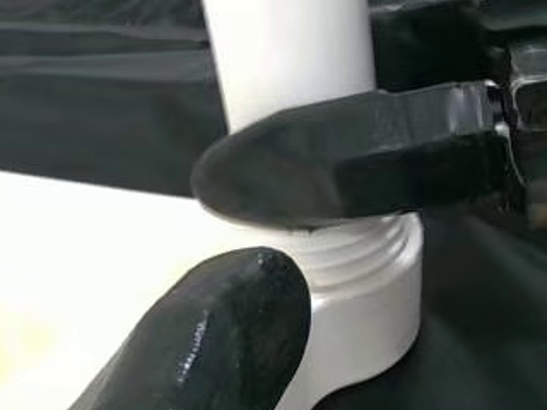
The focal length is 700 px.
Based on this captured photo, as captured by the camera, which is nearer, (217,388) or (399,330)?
(217,388)

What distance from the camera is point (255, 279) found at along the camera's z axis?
9.1 centimetres

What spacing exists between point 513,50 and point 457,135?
0.064 feet

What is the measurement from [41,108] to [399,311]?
23.8cm

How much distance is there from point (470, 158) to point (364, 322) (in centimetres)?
6.6

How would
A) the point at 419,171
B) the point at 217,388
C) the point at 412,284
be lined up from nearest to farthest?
1. the point at 217,388
2. the point at 419,171
3. the point at 412,284

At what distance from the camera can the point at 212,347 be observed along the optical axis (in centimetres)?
7.0

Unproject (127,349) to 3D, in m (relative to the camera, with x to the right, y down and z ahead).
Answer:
(-0.015, 0.015, 0.074)

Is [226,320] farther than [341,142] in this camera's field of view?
No

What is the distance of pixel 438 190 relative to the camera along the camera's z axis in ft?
0.44

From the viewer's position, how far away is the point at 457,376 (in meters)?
0.19

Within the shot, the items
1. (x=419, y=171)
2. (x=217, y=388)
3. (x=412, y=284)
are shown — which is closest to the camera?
(x=217, y=388)

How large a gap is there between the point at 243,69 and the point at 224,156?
0.064 feet

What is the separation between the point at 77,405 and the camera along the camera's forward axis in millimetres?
71

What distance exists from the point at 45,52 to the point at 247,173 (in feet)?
1.07

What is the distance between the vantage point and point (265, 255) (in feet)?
0.35

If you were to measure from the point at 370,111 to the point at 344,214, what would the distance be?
0.072 feet

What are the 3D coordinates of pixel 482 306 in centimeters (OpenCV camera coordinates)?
(6.4, 3.1, 20.6)

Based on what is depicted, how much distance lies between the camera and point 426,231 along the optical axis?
0.24 m

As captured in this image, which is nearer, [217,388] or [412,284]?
[217,388]

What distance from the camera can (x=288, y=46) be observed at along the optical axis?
149 mm

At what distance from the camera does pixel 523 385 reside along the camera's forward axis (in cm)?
17.8

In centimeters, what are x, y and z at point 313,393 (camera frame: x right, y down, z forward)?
(1.1, 5.0, 18.5)
